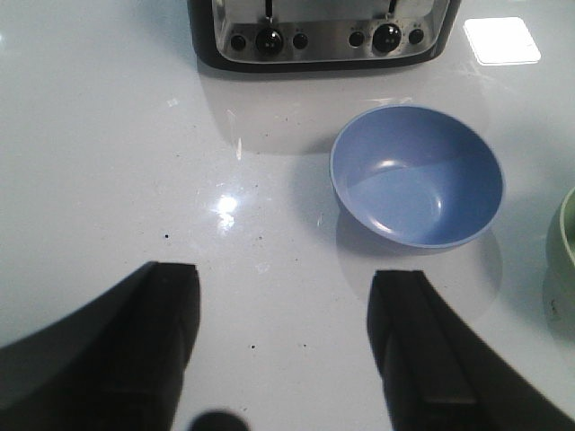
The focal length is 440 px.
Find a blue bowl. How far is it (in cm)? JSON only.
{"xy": [416, 175], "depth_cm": 39.9}
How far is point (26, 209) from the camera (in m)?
0.382
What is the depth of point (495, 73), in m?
0.483
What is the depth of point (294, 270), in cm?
35.8
